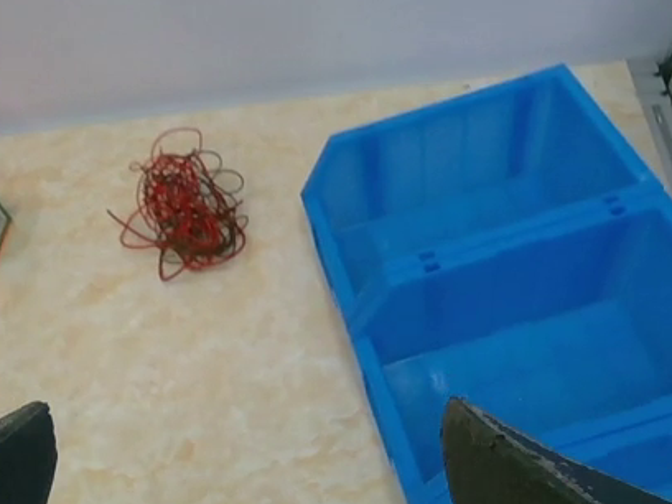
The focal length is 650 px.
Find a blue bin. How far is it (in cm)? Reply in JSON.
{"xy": [522, 152], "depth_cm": 59.0}
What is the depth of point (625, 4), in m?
0.640
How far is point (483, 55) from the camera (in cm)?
70.0
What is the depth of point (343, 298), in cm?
52.3
